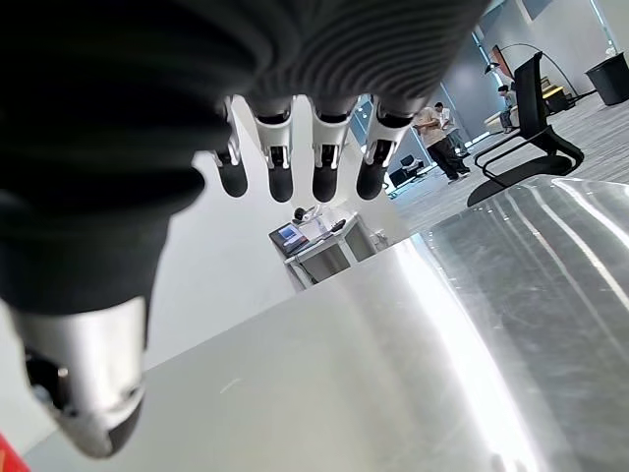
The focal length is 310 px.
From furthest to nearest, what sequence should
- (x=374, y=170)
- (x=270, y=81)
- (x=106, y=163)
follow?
1. (x=374, y=170)
2. (x=270, y=81)
3. (x=106, y=163)

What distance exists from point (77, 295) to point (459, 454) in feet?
0.681

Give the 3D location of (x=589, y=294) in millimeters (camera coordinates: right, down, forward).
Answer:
(212, 32, 227)

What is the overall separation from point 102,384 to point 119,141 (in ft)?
0.181

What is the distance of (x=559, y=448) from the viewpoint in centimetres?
15.3

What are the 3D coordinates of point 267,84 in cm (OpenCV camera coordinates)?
(-0.7, -3.8, 7.0)

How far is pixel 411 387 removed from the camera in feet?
0.790

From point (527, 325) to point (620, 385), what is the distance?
0.075 metres

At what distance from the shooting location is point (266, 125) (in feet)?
0.480

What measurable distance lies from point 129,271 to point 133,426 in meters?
0.049

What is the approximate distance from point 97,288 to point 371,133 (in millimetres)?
125

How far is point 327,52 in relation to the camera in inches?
2.54

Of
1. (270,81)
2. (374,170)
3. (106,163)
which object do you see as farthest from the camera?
(374,170)

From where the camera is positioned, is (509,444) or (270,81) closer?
(270,81)

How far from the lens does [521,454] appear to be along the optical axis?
0.160 m

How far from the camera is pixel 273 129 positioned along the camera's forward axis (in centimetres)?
14.9

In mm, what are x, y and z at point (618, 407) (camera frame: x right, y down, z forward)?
(161, 79, 154)

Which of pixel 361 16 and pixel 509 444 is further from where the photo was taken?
pixel 509 444

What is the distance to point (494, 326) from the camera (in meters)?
0.250

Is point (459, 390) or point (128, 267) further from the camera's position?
point (459, 390)

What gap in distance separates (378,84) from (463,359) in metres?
0.230

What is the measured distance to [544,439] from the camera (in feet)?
0.527

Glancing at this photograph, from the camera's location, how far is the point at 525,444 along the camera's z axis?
163 millimetres
